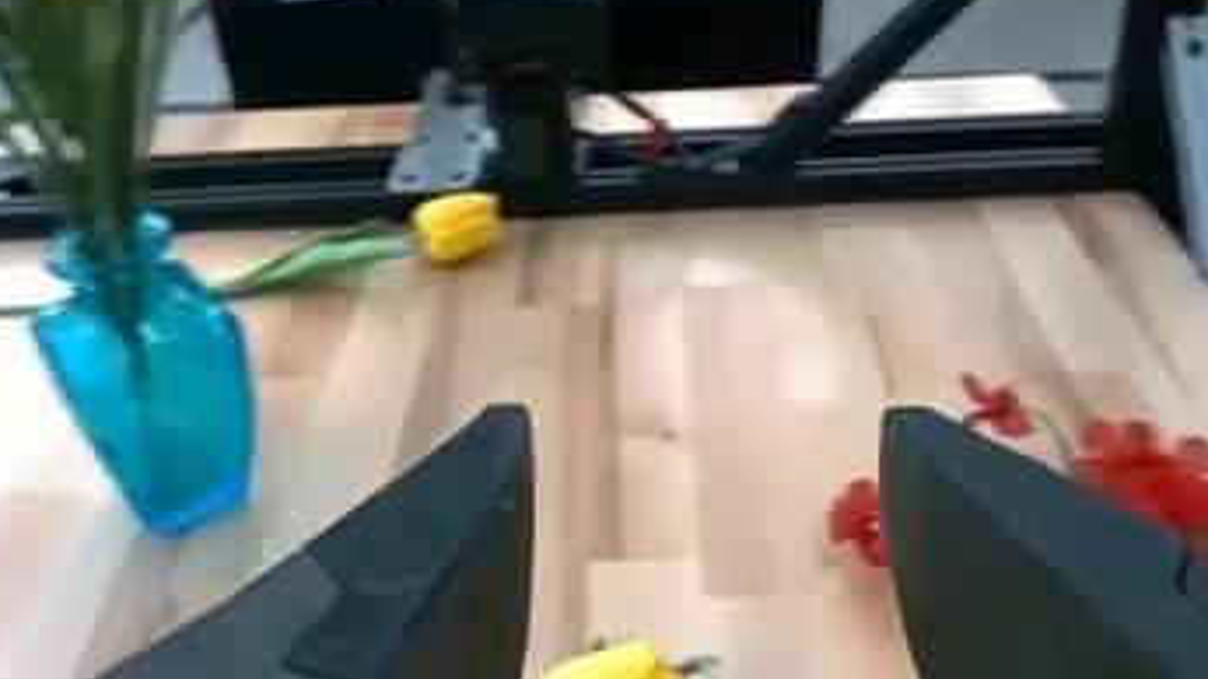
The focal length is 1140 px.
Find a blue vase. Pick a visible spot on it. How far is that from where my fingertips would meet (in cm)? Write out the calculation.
Where the fingertips would meet: pixel (714, 453), depth ≈ 11.0 cm
Blue vase: pixel (159, 400), depth ≈ 43.6 cm
Ahead = object depth - fingertip depth = 43.6 - 11.0 = 32.6 cm
Right of the fingertips ≈ -18.3 cm
Down from the fingertips ≈ 3.7 cm
Straight-line distance = sqrt(ahead^2 + right^2 + down^2) = sqrt(32.6^2 + (-18.3)^2 + 3.7^2) = 37.6 cm
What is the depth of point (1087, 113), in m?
0.716
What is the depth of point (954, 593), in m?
0.088
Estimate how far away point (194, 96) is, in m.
3.101
